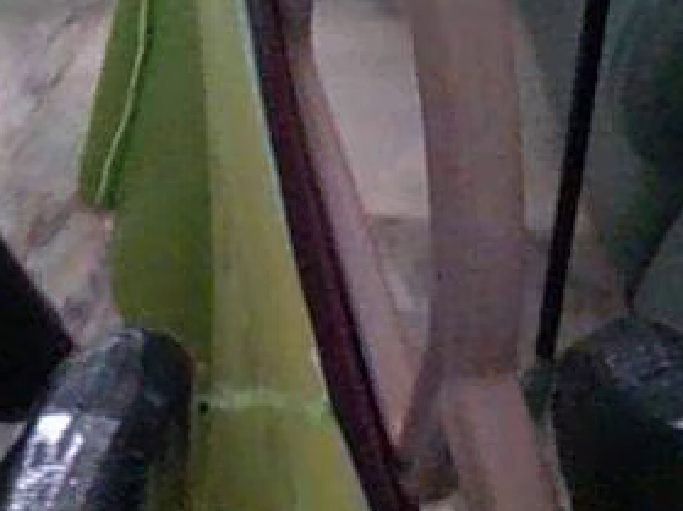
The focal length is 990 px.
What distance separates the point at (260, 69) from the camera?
11.9 centimeters.
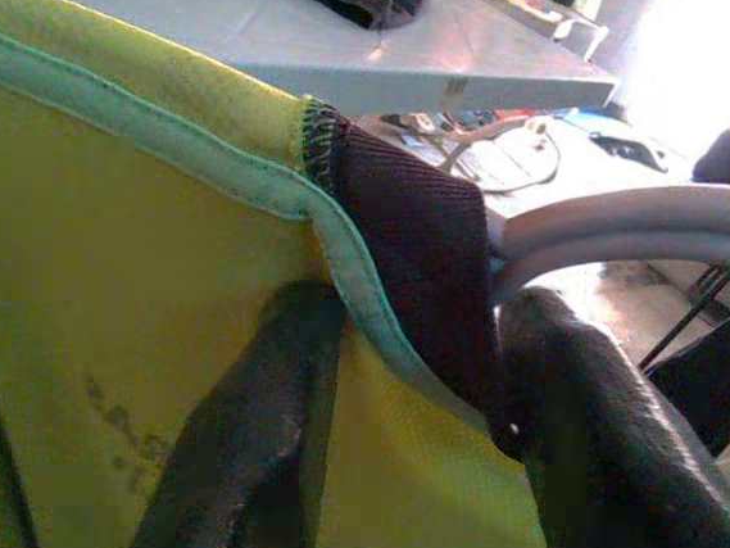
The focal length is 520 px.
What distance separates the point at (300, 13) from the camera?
52.8 centimeters.
